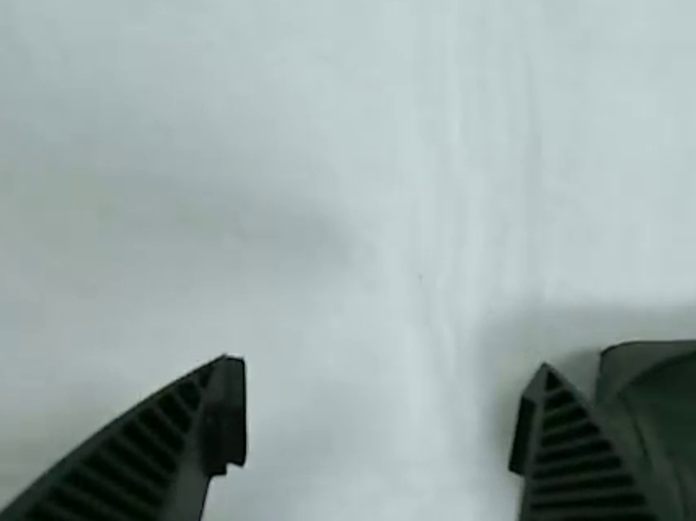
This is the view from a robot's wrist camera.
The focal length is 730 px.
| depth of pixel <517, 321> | 0.174 meters |
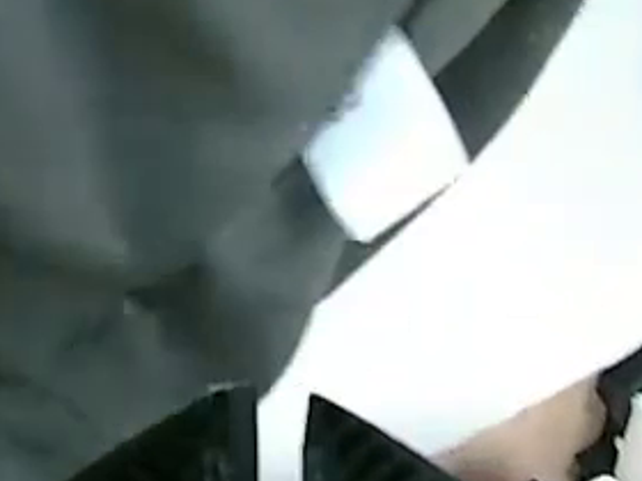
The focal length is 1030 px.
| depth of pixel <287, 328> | 0.164 meters |
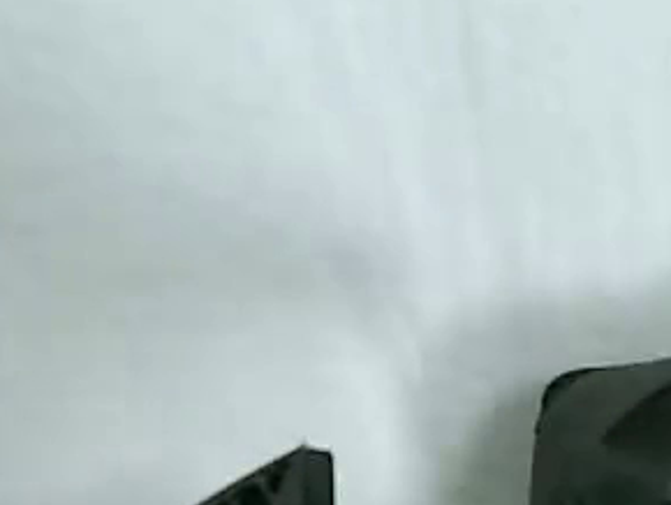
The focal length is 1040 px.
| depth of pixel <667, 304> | 0.163 meters |
